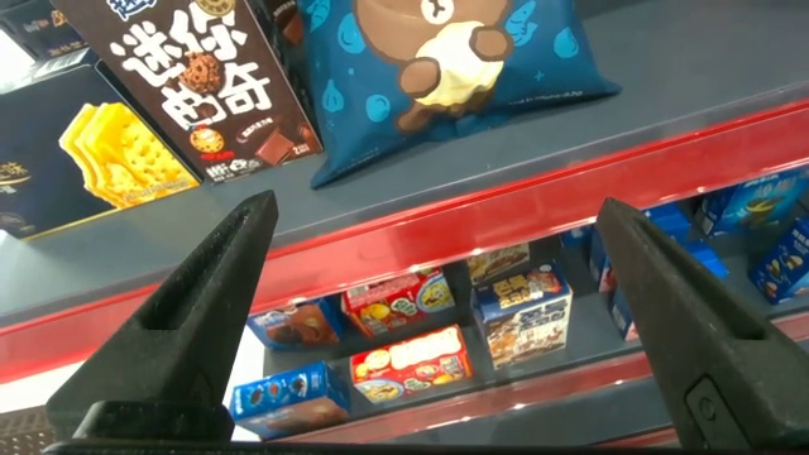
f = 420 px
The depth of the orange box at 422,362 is 51.6 centimetres.
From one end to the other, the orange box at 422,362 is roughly 14.6 centimetres.
